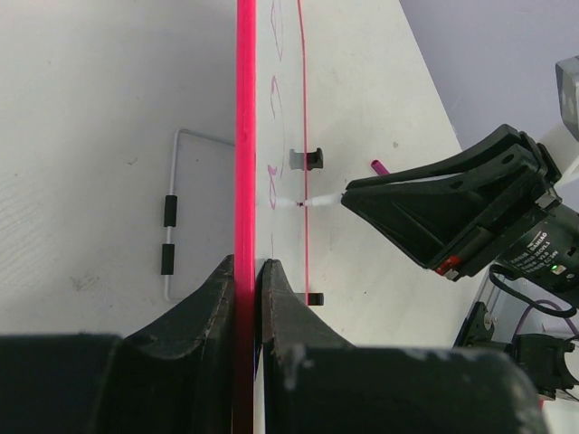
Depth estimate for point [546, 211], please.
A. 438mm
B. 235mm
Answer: B
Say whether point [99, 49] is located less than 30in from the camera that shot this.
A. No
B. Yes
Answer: B
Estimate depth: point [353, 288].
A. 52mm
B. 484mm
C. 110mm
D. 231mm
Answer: B
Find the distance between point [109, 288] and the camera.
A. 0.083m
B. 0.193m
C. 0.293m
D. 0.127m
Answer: C
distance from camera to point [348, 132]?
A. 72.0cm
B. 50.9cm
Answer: B
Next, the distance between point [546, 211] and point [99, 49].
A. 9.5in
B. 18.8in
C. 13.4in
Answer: C
